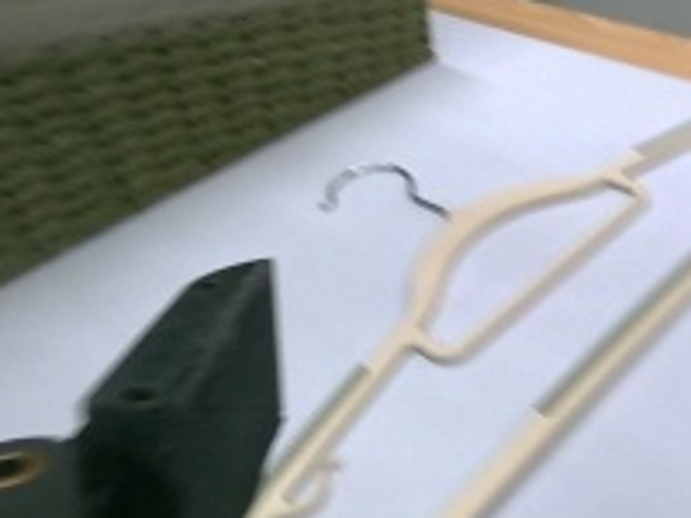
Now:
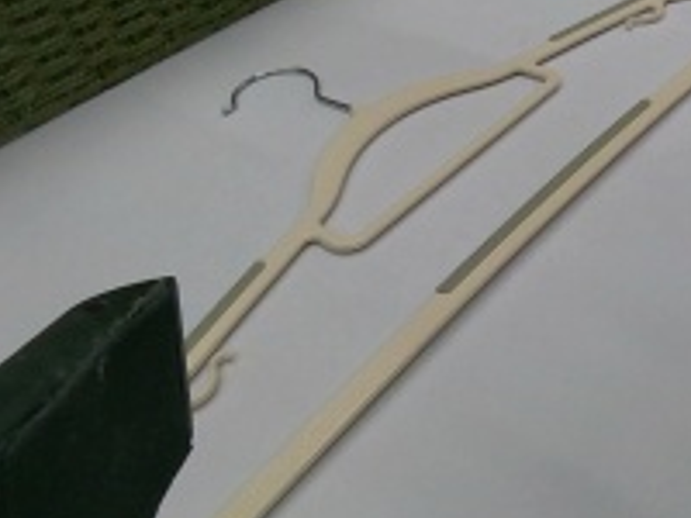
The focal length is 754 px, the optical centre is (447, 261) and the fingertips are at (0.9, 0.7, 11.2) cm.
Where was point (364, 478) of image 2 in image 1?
out of view
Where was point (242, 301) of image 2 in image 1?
[345, 406]
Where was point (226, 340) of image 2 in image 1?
[331, 445]
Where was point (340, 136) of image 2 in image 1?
[437, 240]
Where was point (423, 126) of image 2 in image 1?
[517, 234]
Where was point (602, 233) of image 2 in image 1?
out of view
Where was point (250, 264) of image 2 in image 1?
[352, 366]
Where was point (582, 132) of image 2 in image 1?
[673, 251]
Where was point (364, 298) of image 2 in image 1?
[465, 412]
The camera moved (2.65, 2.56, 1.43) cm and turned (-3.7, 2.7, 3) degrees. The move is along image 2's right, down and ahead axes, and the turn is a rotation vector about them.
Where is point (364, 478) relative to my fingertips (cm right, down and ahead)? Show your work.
Same point in image 1: out of view, so can't triangulate
Depth by eye ~ 22.8 cm
Right of the camera = (x - centre x) * depth / focal length = (364 - 447) * 22.8 / 754 = -2.5 cm
Down from the camera = (y - centre y) * depth / focal length = (478 - 261) * 22.8 / 754 = 6.6 cm
From the fingertips = (right, down, depth) - fingertips = (-2.5, 6.6, 22.8) - (0.9, 0.7, 11.2) = (-3.4, 5.9, 11.6) cm
Between the fingers? no
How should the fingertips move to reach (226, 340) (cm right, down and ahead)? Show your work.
Same point in image 1: (331, 445)
Lens distortion: small
With the camera's turn undone = (331, 445) rotated by (3.7, -2.7, -3) degrees = (305, 402)
Disparity in x = 305 - 226 = 79 px
Pixels from centre = 305 - 447 = -142 px
Depth = (focal length * move right - pixels from centre * move ahead) / disparity = (754 * 2.65 - (-142) * 1.43) / 79 = (1998.1 - (-203.06)) / 79 = 2201.16 / 79 = 27.9 cm
Right of the camera = (x - centre x) * depth / focal length = (226 - 447) * 27.9 / 754 = -8.2 cm
Down from the camera = (y - centre y) * depth / focal length = (340 - 261) * 27.9 / 754 = 2.9 cm
From the fingertips = (right, down, depth) - fingertips = (-8.2, 2.9, 27.9) - (0.9, 0.7, 11.2) = (-9.1, 2.2, 16.7) cm
Between the fingers? no
